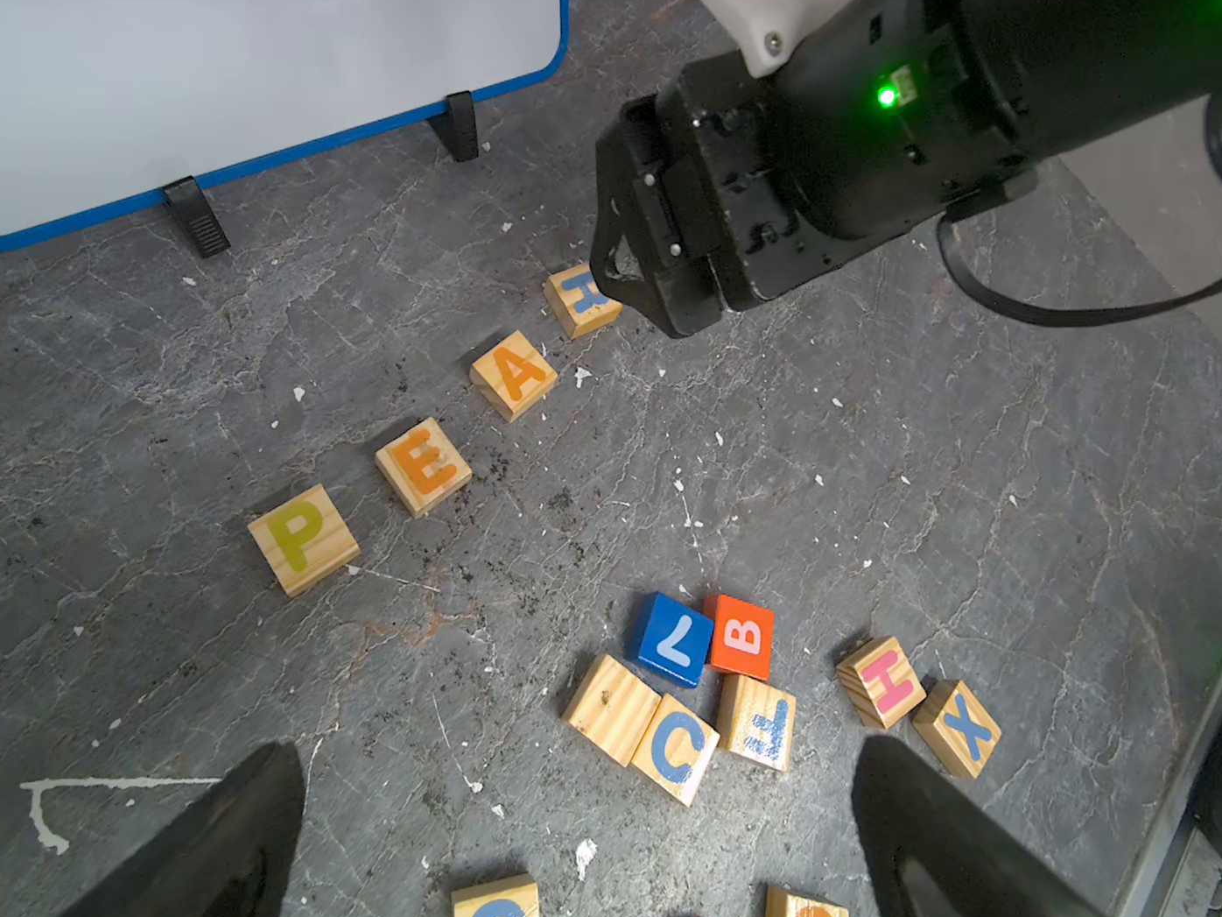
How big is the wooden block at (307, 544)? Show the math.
Real size ≈ 3.1 cm
Edge pixels: (283, 504), (326, 575)
Apparent size = √((326 − 283)² + (575 − 504)²) = 83 px
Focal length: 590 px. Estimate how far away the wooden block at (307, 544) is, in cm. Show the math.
Depth = focal length × real size / apparent size = 590 × 3.1 / 83 = 22.0 cm
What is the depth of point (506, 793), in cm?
23.0
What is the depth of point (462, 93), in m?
0.301
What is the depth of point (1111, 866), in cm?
29.4
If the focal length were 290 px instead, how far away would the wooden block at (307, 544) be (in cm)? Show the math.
Depth = focal length × real size / apparent size = 290 × 3.1 / 83 = 10.8 cm
